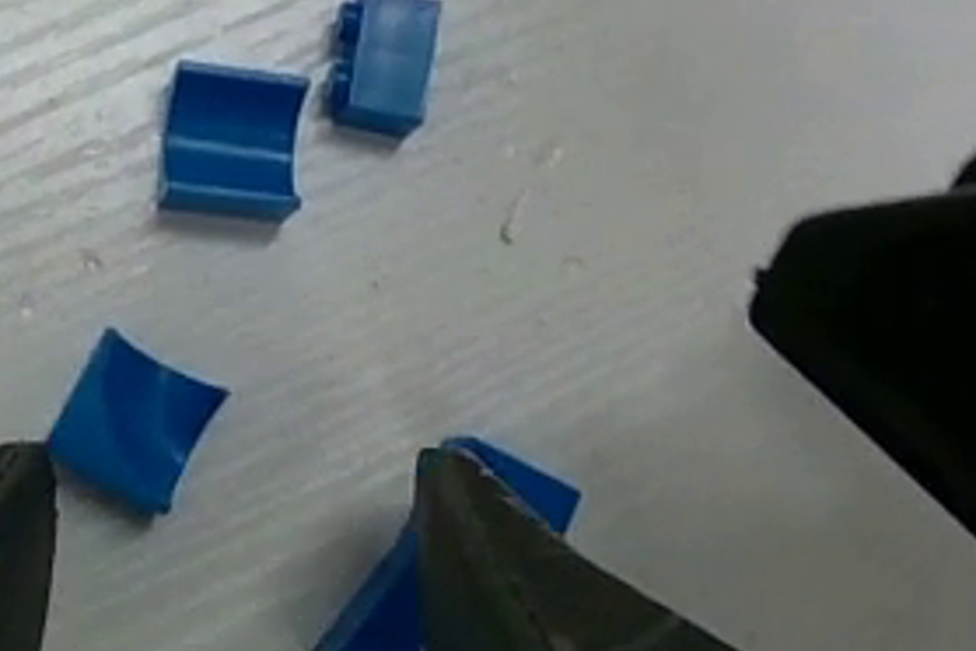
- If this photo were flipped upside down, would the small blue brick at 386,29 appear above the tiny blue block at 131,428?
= no
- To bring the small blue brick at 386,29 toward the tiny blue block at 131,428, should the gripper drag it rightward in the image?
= no
